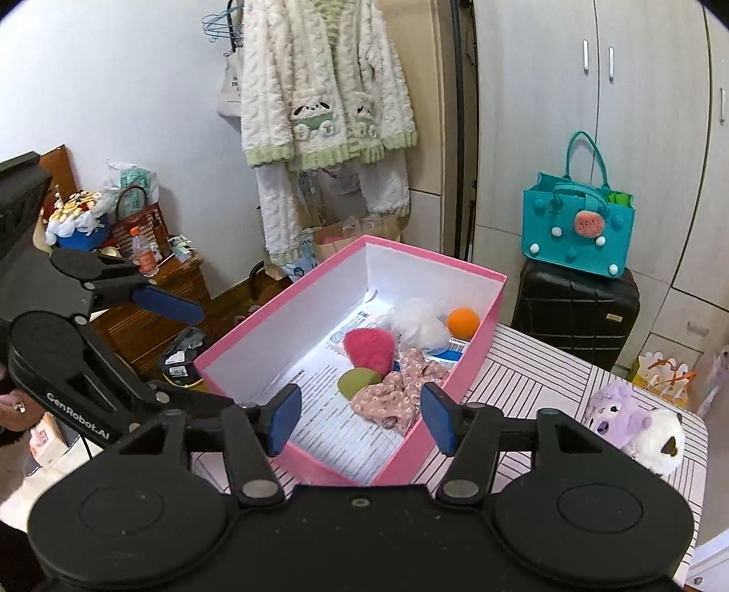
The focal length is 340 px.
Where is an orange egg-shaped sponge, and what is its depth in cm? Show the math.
Pixel: (461, 321)
Edges: (454, 336), (470, 308)
Size in the image = √((470 − 454)² + (336 − 308)²) = 32 px
True size ≈ 4.0 cm
Depth = focal length × true size / size in the image = 340 × 4.0 / 32 = 42.5 cm
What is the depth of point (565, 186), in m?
0.564
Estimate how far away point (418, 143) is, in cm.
111.5
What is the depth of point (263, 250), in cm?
165.6
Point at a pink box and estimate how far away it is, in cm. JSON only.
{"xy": [241, 366], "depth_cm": 34.8}
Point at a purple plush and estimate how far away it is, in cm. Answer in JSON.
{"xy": [613, 414], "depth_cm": 26.3}
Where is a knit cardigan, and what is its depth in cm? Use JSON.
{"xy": [325, 97], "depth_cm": 80.1}
